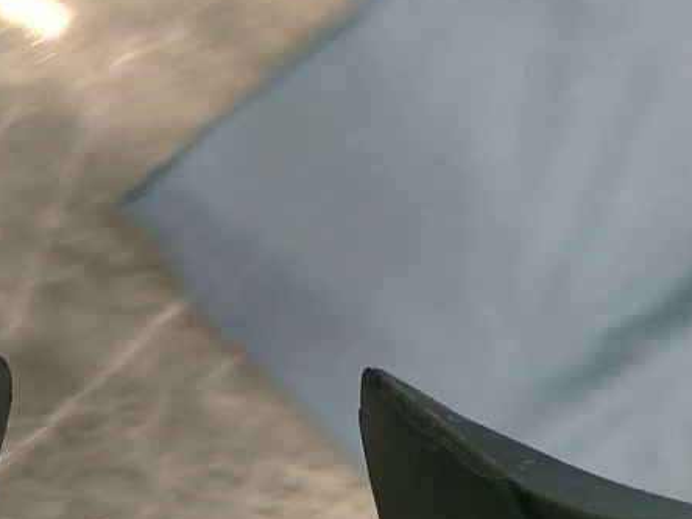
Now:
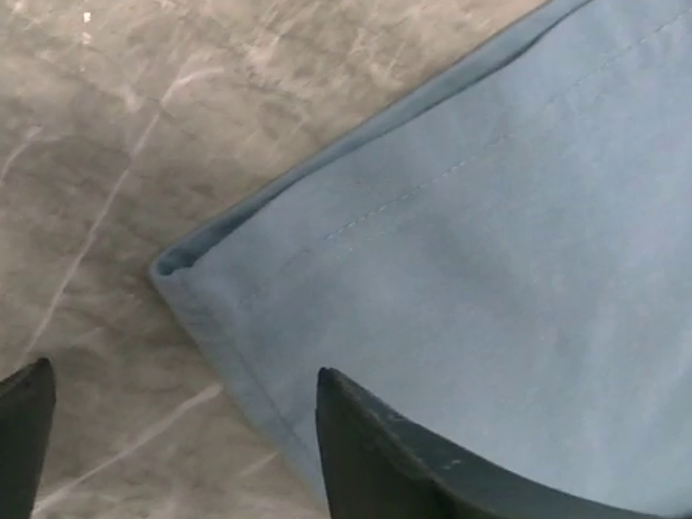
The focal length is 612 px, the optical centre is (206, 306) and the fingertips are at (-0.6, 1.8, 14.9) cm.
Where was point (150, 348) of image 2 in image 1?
[123, 275]
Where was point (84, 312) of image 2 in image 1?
[68, 250]
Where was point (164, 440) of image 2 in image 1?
[145, 354]
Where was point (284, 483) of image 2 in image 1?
[251, 383]
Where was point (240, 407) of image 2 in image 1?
[205, 318]
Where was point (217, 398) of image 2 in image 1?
[184, 312]
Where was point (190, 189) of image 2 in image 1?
[138, 142]
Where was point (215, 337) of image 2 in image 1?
[175, 259]
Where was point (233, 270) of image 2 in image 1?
[181, 201]
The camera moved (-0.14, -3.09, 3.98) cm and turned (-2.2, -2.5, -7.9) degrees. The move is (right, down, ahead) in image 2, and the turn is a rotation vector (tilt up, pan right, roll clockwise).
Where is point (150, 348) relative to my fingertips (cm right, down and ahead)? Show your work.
Match in image 1: (123, 275)
Lens distortion: small
Without the rotation = (123, 275) rotated by (2.2, 2.5, 7.9) degrees = (156, 242)
Parallax in y = 242 − 348 = -106 px
Pixels from centre = 242 − 306 = -64 px
Depth = (focal length × move down − pixels from centre × move ahead) ÷ parallax = (612 × (-3.09) − (-64) × 3.98) ÷ (-106) = (-1891.08 − (-254.72)) ÷ (-106) = -1636.36 ÷ (-106) = 15.4 cm
Right of the camera = (x − centre x) × depth ÷ focal length = (150 − 206) × 15.4 ÷ 612 = -1.4 cm
Down from the camera = (y − centre y) × depth ÷ focal length = (348 − 306) × 15.4 ÷ 612 = 1.1 cm
From the fingertips = (right, down, depth) − fingertips = (-1.4, 1.1, 15.4) − (-0.6, 1.8, 14.9) = (-0.8, -0.7, 0.5) cm
Between the fingers? maybe
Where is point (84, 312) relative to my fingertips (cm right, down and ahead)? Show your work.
Match in image 1: (68, 250)
Lens distortion: small
Without the rotation = (68, 250) rotated by (2.2, 2.5, 7.9) degrees = (106, 210)
Parallax in y = 210 − 312 = -102 px
Pixels from centre = 210 − 306 = -96 px
Depth = (focal length × move down − pixels from centre × move ahead) ÷ parallax = (612 × (-3.09) − (-96) × 3.98) ÷ (-102) = (-1891.08 − (-382.08)) ÷ (-102) = -1509 ÷ (-102) = 14.8 cm
Right of the camera = (x − centre x) × depth ÷ focal length = (84 − 206) × 14.8 ÷ 612 = -3.0 cm
Down from the camera = (y − centre y) × depth ÷ focal length = (312 − 306) × 14.8 ÷ 612 = 0.1 cm
From the fingertips = (right, down, depth) − fingertips = (-3.0, 0.1, 14.8) − (-0.6, 1.8, 14.9) = (-2.4, -1.7, -0.1) cm
Between the fingers? maybe
